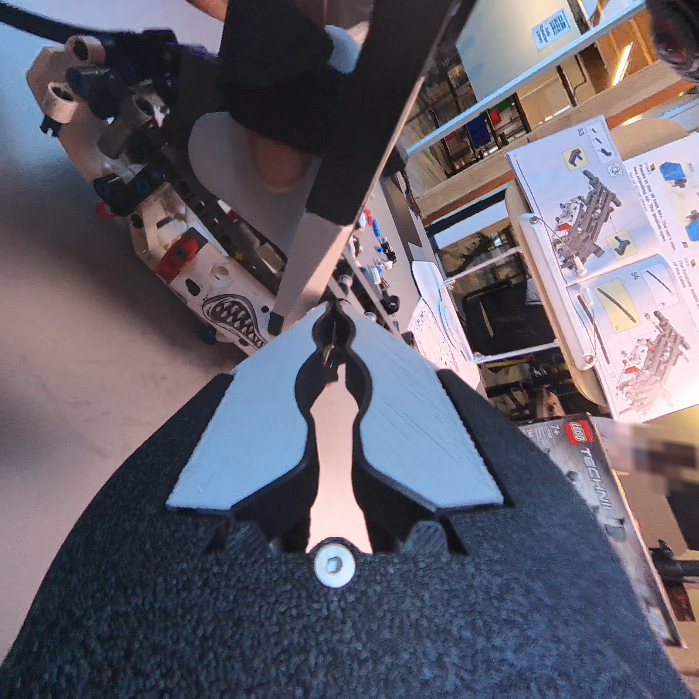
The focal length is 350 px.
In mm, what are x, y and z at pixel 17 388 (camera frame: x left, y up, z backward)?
(105, -12, -108)

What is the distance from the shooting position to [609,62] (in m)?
4.158

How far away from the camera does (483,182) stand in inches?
93.98

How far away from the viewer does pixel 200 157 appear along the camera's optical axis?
0.361ft

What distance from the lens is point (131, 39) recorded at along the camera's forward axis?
11.4 centimetres

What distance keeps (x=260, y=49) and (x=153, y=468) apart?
3.85 inches

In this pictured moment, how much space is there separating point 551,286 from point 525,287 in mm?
2194

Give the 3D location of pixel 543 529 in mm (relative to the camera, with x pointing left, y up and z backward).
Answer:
(-33, -31, -62)

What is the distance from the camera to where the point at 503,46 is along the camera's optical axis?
11.139 feet

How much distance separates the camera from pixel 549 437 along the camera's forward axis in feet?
1.745

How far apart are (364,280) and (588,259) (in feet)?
1.358

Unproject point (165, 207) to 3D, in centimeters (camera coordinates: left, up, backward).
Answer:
(7.7, 6.0, -14.2)

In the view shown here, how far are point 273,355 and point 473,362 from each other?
58.2cm

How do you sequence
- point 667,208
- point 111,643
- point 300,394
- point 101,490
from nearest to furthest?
point 111,643, point 101,490, point 300,394, point 667,208

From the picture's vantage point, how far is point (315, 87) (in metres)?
0.087

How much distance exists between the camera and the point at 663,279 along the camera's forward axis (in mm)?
451

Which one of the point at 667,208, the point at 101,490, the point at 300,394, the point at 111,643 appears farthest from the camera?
the point at 667,208

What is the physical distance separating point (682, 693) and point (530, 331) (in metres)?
2.518

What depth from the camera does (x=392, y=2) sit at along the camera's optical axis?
0.069 m

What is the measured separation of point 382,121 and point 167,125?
8.2 centimetres

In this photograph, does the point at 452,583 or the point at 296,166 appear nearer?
the point at 452,583

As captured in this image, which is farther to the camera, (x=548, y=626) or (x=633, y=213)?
(x=633, y=213)
